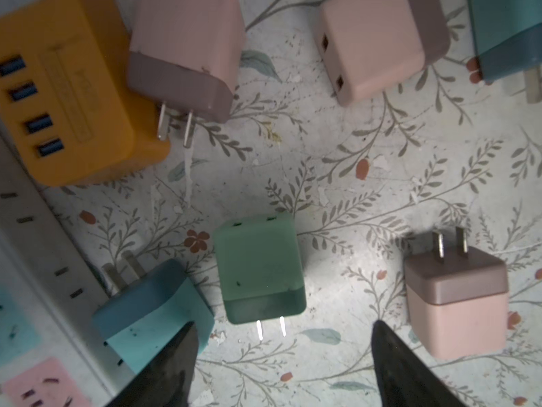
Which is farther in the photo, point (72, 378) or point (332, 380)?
point (332, 380)

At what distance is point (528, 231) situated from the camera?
12.7 cm

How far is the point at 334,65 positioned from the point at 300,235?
0.08m

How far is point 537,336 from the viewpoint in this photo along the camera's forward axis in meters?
0.14

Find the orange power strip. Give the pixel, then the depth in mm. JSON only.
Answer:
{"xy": [63, 105], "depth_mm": 98}

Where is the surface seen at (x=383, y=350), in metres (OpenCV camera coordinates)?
(0.041, 0.050, 0.081)

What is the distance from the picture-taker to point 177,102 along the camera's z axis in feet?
0.33

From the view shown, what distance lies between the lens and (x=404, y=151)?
0.12 meters

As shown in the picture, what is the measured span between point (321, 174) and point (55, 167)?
0.403 ft

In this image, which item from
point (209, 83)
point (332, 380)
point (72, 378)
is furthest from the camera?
point (332, 380)

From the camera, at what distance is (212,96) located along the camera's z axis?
99mm

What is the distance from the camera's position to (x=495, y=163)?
0.402ft

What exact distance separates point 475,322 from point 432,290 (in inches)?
1.09

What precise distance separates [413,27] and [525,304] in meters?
0.17

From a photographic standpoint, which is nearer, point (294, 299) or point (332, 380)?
point (294, 299)

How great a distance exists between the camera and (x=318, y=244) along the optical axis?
13.4 centimetres

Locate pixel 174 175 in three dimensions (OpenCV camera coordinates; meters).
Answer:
(-0.054, -0.015, 0.131)

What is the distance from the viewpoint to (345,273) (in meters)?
0.14
